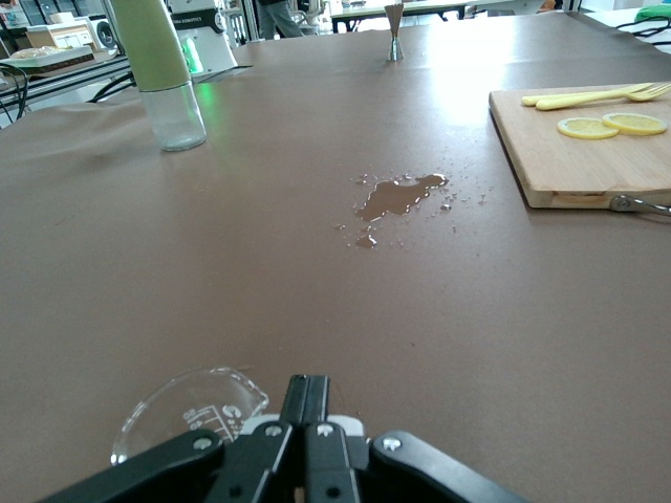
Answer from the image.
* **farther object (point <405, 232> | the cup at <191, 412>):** point <405, 232>
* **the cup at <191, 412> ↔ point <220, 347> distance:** 5 cm
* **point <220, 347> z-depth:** 25 cm
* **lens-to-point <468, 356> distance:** 22 cm
